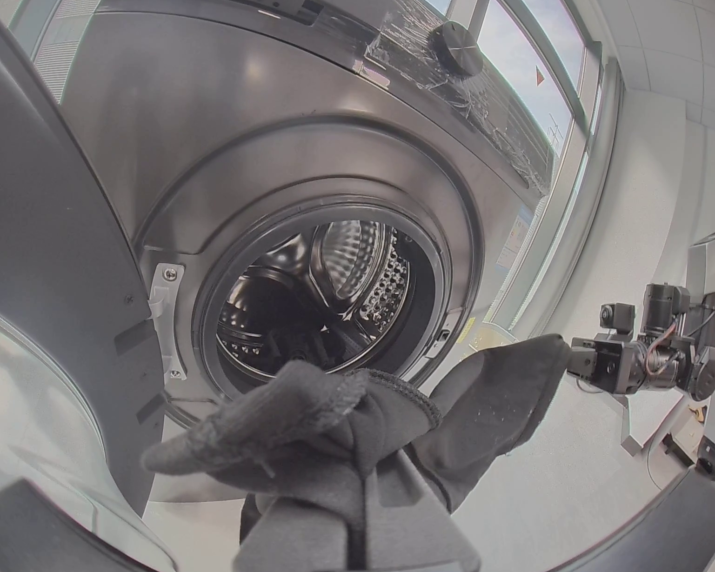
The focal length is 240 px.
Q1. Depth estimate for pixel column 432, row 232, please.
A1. 27.1 cm

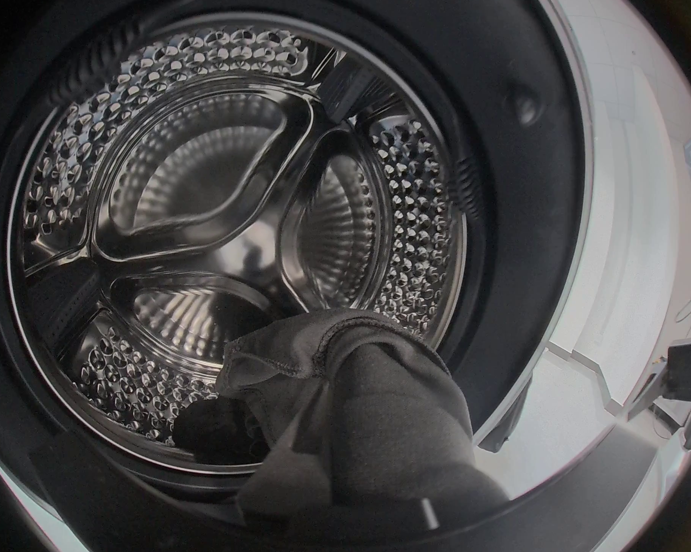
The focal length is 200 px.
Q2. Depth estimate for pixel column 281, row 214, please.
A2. 26.4 cm

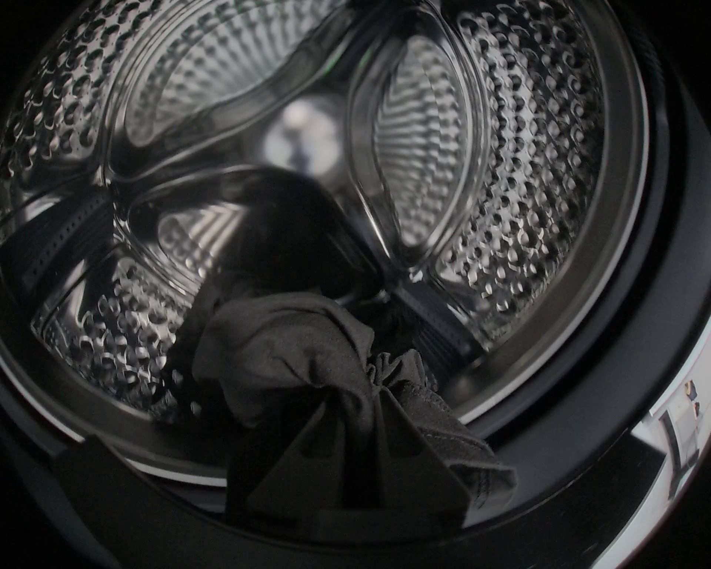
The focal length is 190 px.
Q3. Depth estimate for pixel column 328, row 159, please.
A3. 18.1 cm

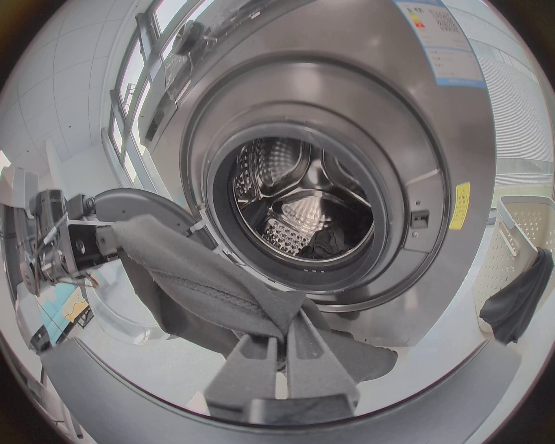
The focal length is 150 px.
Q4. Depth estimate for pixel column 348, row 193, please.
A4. 43.4 cm

